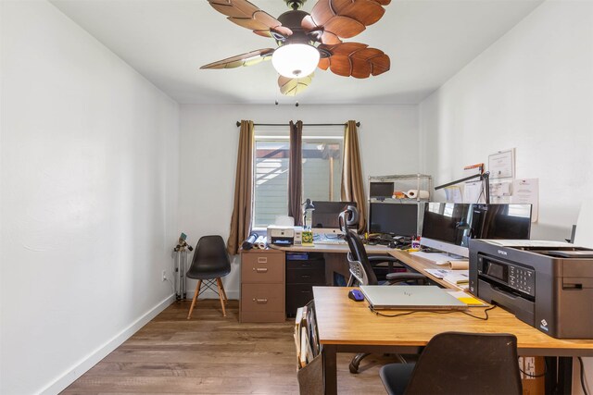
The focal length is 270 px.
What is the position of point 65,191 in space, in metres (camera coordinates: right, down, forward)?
(-1.61, -0.05, 1.85)

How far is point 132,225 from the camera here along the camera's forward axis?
8.60ft

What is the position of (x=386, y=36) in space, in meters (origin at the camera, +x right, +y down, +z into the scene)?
(0.70, -1.25, 2.05)

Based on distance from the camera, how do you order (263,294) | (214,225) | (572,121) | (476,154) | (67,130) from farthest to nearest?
(214,225), (263,294), (476,154), (67,130), (572,121)

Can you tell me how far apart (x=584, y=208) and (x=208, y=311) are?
3311 mm

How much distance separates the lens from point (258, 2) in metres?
1.71

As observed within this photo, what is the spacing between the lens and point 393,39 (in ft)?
6.86

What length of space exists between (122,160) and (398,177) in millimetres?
2936

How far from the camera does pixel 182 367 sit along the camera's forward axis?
82.7 inches

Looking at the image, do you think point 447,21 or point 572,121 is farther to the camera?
point 447,21

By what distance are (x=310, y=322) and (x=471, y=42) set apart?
7.95 ft

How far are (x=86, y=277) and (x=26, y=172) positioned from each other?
0.89 m

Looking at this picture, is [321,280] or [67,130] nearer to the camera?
[67,130]

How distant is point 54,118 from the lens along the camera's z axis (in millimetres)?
1763

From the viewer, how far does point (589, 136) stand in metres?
1.43

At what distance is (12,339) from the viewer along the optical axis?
1.51 m

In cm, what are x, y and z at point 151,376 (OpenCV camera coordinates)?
(-109, 135, 200)

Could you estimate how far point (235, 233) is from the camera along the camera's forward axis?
341 cm

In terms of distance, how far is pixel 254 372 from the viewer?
80.4 inches

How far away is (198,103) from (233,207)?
4.82ft

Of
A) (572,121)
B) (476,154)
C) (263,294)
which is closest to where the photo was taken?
(572,121)

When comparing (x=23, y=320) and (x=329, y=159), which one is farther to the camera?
(x=329, y=159)

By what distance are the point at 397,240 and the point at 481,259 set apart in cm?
169
